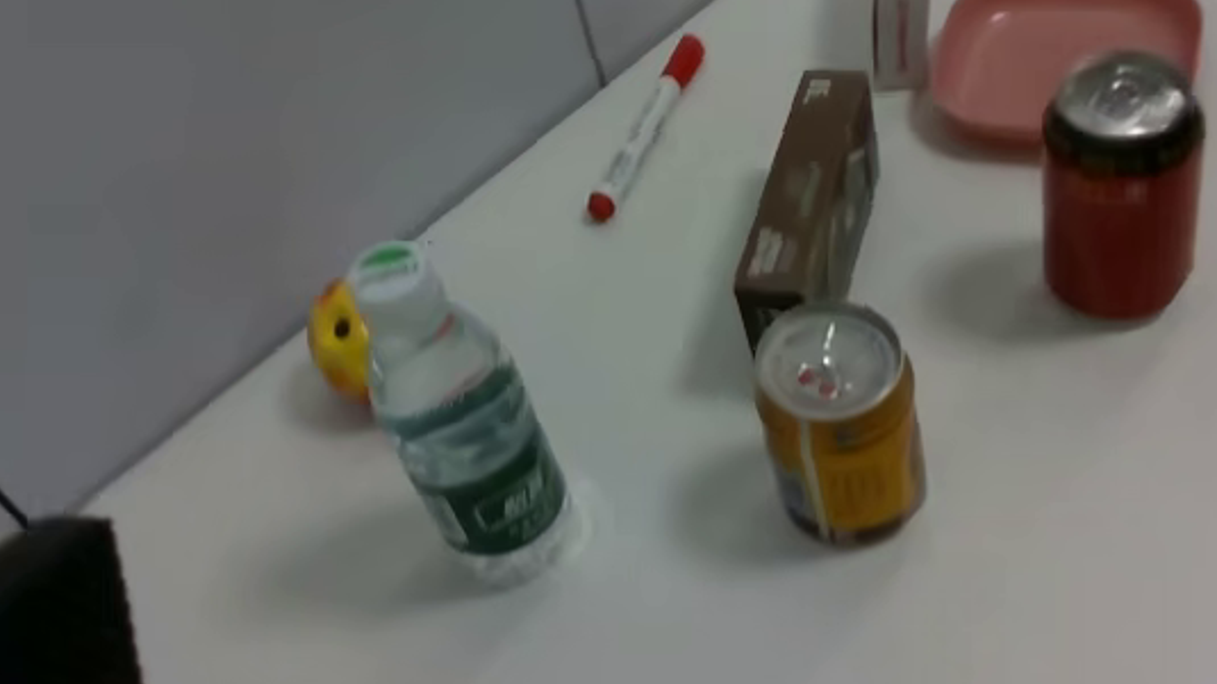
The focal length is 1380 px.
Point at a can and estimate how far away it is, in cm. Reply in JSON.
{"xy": [833, 371], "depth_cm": 45.4}
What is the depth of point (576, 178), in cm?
67.8
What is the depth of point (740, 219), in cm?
63.4
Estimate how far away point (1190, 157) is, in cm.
49.2
